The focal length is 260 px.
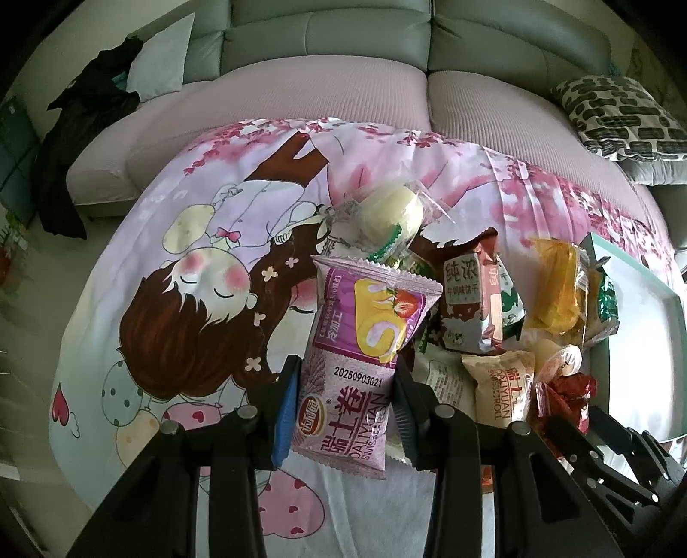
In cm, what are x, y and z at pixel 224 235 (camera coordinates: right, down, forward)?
(-11.2, -5.7, 23.0)

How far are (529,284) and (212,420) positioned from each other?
0.293 metres

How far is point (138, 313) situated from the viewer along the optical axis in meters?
0.197

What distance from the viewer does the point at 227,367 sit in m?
0.182

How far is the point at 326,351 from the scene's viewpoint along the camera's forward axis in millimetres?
103

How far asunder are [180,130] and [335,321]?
622 mm

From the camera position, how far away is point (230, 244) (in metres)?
0.226

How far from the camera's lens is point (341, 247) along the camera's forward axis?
223 millimetres

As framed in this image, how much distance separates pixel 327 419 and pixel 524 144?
1.658ft

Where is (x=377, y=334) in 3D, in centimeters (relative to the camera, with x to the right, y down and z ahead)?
(1.4, 1.6, 10.4)

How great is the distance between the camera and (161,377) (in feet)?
0.566

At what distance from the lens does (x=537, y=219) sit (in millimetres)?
235

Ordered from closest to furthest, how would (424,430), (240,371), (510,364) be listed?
(424,430) → (510,364) → (240,371)

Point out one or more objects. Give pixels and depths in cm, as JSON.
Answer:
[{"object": "purple Swiss-roll packet", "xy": [363, 356], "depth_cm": 10.1}, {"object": "cloth-covered table", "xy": [180, 240], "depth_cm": 23.1}]

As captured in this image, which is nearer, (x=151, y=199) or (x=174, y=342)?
(x=174, y=342)

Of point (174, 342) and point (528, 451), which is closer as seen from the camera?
point (528, 451)

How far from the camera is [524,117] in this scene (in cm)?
36.5

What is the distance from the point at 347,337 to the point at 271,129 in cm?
35.8
